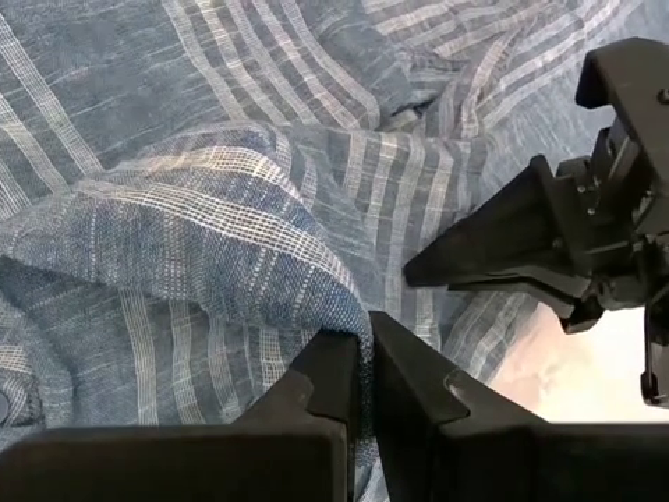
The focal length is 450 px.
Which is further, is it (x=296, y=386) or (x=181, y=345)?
(x=181, y=345)

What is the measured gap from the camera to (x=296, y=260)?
0.311 ft

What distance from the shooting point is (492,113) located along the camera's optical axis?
0.29 meters

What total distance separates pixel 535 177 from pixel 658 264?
0.06 m

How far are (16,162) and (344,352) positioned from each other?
0.16 meters

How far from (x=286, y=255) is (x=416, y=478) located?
49 mm

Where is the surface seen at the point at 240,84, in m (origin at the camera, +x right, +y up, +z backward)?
(-0.045, 0.079, -0.214)

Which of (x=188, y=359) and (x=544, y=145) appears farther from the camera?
(x=544, y=145)

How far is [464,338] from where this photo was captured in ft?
0.82

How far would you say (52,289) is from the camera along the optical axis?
0.15 meters

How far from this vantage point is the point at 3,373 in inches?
5.72

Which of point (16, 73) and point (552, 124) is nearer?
point (16, 73)

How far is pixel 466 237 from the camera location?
0.22 meters

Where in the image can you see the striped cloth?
(148, 209)

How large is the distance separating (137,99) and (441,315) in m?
0.18

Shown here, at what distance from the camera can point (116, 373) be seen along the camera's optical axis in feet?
0.52

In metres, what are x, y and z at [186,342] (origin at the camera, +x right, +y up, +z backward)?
(-0.054, -0.033, -0.163)

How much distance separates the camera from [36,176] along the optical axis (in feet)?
0.55
